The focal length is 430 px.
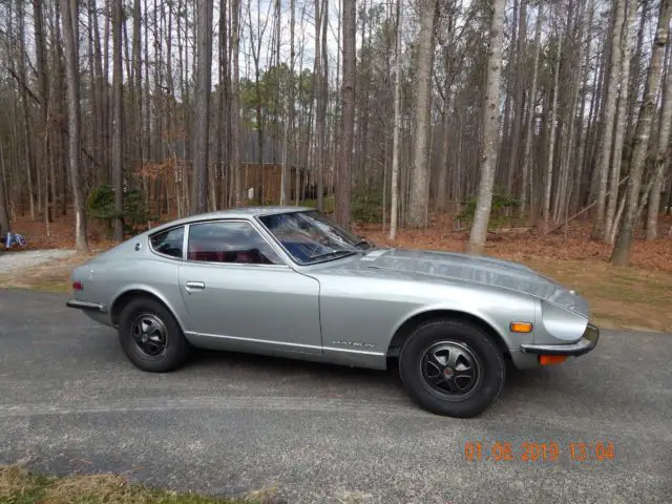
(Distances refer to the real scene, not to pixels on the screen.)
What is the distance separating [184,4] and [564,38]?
17.7 metres

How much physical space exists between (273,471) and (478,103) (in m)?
30.1

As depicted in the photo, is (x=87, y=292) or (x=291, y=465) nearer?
(x=291, y=465)

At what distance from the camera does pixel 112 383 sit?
146 inches

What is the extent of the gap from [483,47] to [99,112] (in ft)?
66.2

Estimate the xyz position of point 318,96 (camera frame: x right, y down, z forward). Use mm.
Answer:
(-889, -8001, 21953)

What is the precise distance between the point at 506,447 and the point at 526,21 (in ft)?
76.3

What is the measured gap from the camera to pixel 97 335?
5.03 meters

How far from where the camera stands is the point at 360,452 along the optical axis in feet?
8.70

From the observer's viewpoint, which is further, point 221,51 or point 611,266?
point 221,51

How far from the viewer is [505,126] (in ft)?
95.2

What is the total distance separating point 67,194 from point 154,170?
40.2 ft

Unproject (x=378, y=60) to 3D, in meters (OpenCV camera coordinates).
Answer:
(2.21, -9.94, 22.19)

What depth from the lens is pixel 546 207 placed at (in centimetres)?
1633

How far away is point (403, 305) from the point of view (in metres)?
3.07

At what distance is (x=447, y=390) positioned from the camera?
3.08m

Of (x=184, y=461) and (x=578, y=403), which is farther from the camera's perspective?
(x=578, y=403)

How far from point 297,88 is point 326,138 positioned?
13.1 feet

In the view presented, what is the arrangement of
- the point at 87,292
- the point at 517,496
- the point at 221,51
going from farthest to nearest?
the point at 221,51 > the point at 87,292 > the point at 517,496

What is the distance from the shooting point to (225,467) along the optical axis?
8.18ft

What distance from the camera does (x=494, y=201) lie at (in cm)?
1600

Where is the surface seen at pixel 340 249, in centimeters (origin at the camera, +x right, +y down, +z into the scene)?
(4, -2, 403)

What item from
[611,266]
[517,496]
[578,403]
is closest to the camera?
[517,496]
